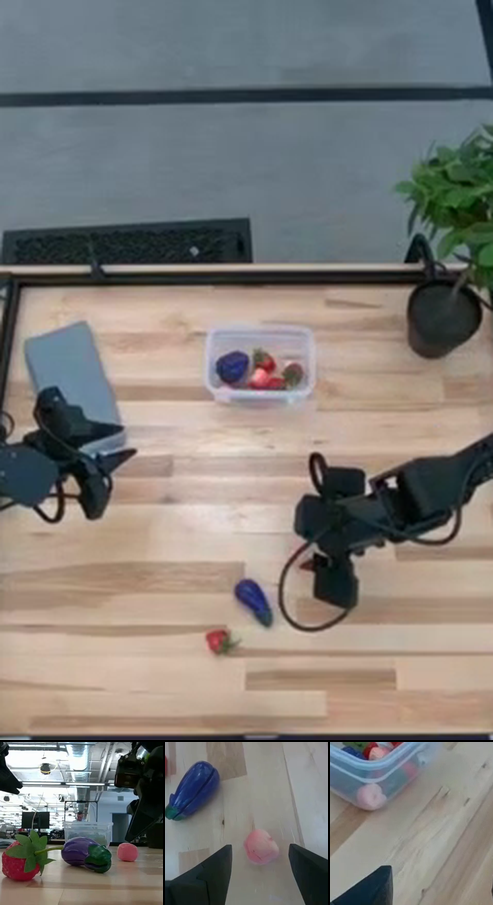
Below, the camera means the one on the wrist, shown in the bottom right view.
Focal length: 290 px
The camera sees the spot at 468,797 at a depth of 35.6 centimetres.
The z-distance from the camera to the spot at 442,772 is 38.1 centimetres.
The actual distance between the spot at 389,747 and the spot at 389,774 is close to 13.4 centimetres.
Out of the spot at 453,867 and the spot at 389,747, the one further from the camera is the spot at 389,747.
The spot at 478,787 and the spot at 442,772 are 5.1 centimetres apart.
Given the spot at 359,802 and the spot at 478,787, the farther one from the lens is the spot at 478,787.
